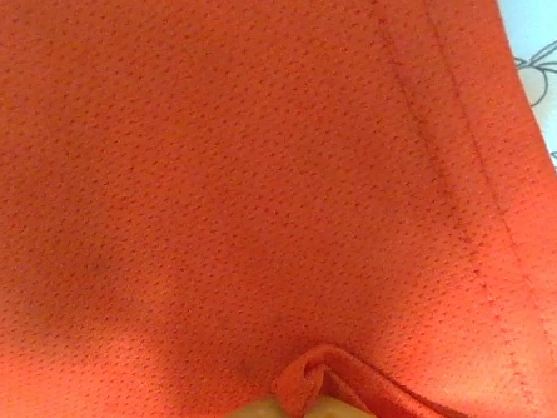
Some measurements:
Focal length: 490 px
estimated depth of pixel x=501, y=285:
8.3 centimetres
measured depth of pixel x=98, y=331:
8.6 centimetres
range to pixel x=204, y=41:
7.2 centimetres
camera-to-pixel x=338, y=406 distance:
8.2 centimetres
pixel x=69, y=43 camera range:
7.2 centimetres
